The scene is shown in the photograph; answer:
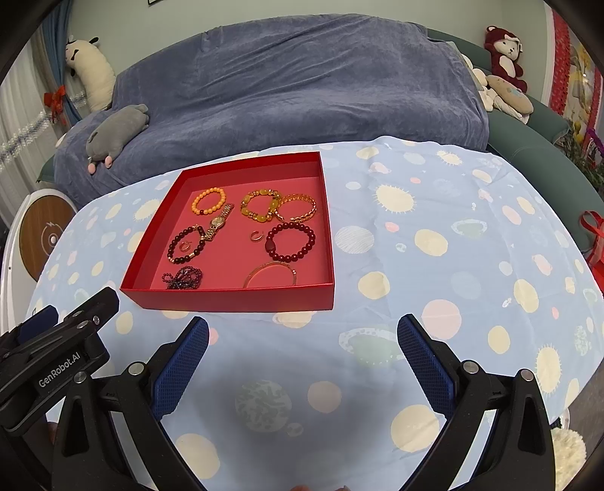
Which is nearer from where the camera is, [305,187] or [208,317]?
[208,317]

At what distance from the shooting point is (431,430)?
0.140 metres

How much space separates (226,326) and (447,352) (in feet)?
0.691

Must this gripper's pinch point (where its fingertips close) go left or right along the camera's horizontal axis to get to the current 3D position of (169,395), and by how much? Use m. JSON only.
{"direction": "left", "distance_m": 0.048}

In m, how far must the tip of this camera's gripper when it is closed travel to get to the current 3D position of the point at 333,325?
0.099

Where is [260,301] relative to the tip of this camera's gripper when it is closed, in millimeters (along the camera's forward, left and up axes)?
(86, 42, -8)

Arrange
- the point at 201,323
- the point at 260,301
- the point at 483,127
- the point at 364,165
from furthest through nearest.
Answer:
the point at 483,127 > the point at 364,165 > the point at 260,301 > the point at 201,323

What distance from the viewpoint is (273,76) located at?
0.921 metres

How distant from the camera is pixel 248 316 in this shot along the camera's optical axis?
233mm

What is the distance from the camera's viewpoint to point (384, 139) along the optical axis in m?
0.446

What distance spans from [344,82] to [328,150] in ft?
2.626

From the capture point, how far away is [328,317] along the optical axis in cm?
22.6

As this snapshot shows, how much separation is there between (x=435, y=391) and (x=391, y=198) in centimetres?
31.2

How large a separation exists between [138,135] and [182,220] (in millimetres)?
1065

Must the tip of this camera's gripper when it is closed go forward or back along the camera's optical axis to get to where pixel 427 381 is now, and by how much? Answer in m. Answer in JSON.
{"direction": "back", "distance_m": 0.059}

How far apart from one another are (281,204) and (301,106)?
67.5 cm

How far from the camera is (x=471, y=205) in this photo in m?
0.309

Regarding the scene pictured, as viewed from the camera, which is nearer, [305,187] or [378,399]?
[378,399]

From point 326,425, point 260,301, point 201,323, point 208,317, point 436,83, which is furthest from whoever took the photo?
point 436,83

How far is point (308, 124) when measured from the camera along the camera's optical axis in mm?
786

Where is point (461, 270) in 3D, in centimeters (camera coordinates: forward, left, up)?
(24.0, -19.5, -1.9)

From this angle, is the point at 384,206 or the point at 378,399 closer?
the point at 378,399

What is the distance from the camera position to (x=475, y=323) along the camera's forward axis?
196mm

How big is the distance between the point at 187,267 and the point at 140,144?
0.965 m

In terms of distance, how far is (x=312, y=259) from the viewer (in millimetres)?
270

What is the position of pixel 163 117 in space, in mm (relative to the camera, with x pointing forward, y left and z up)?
(1001, 805, 789)

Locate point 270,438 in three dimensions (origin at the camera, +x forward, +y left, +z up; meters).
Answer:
(0.155, 0.029, -0.159)
